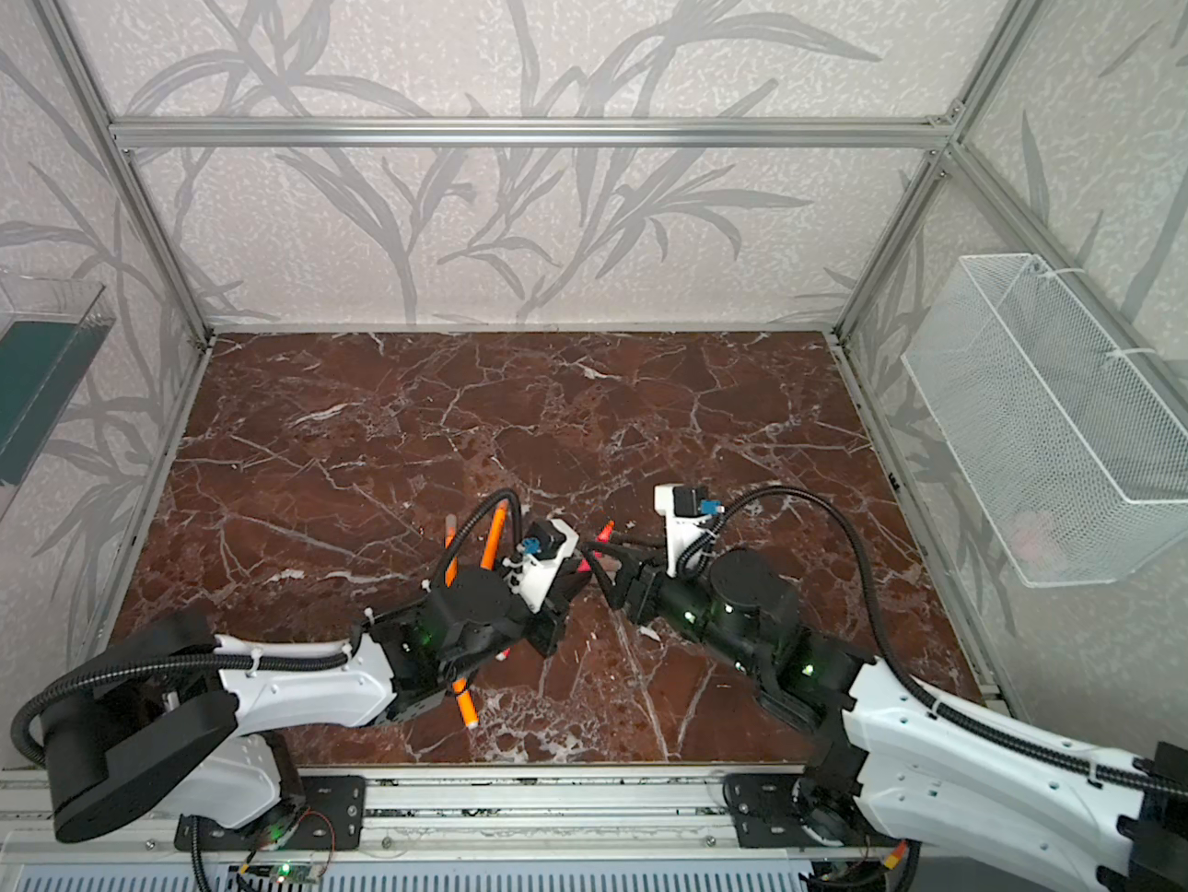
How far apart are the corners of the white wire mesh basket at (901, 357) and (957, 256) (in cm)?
16.6
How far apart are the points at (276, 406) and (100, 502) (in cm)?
28.9
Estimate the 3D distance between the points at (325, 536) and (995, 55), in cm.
110.3
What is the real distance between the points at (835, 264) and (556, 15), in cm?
65.4
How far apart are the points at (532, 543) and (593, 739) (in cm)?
30.8
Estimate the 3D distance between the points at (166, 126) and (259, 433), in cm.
47.1
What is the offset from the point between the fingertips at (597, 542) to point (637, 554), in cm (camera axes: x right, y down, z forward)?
2.9, -0.7, -8.3
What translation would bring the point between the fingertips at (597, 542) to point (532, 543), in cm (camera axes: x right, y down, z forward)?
-8.0, -2.4, -11.0
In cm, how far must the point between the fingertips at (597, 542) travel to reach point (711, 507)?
15.1
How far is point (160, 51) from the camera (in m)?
0.893
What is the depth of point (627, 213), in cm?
110.5
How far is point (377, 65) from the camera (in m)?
0.919
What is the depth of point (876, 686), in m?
0.564
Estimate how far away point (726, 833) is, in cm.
74.1
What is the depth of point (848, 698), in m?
0.561
